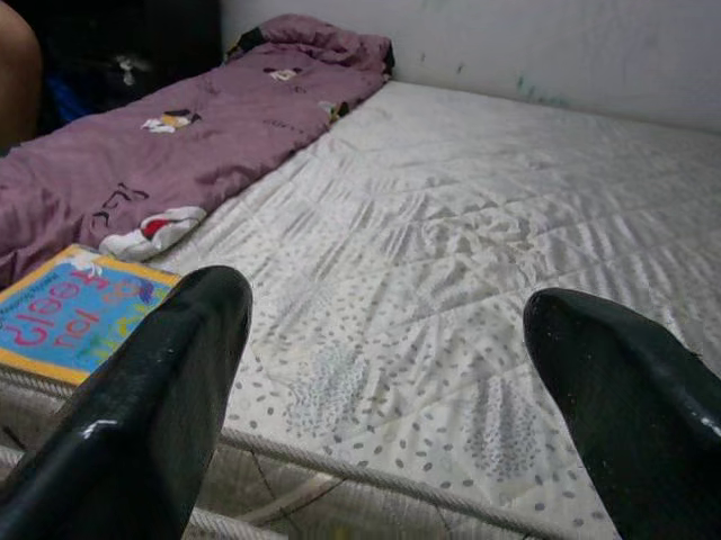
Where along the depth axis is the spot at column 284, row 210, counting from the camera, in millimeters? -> Looks like 692 millimeters.
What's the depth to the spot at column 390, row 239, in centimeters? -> Looks like 64.7 centimeters.
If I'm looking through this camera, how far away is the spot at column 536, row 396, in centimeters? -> The spot at column 536, row 396 sits about 42.9 centimeters away.
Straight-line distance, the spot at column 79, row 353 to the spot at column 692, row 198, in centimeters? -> 103.4 centimeters
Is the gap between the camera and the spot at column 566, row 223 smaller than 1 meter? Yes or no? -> Yes.
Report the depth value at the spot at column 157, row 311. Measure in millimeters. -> Close to 78 millimeters.
